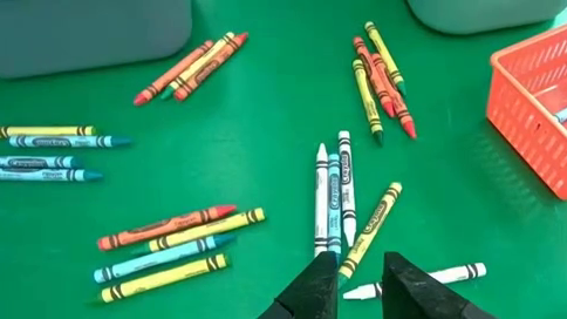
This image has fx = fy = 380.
Where the orange basket at pixel x=544, y=141 is the reference, is the white crayon at pixel x=457, y=275 right or left of it in the photo? Answer in JSON.
=> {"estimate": "left"}
Considering only the image's vertical axis, to reach the white crayon at pixel x=457, y=275, which way does the orange basket at pixel x=544, y=141 need to move? Answer in JSON.
=> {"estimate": "down"}
